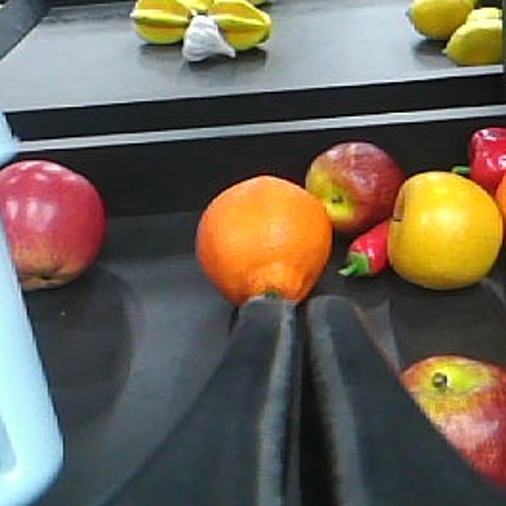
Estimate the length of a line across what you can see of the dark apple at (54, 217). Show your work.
Actual size ≈ 9.0 cm
Opposite edges: (39, 161), (71, 279)
Size in the image = sqrt((71 - 39)^2 + (279 - 161)^2) = 122 px
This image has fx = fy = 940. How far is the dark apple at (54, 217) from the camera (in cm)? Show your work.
Distance from the camera = focal length * actual size / size in the image = 940 * 9.0 / 122 = 69.3 cm
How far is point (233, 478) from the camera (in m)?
0.076
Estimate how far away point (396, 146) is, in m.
0.789
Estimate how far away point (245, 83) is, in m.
1.104
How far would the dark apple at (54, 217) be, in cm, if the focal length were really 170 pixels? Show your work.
Distance from the camera = focal length * actual size / size in the image = 170 * 9.0 / 122 = 12.5 cm
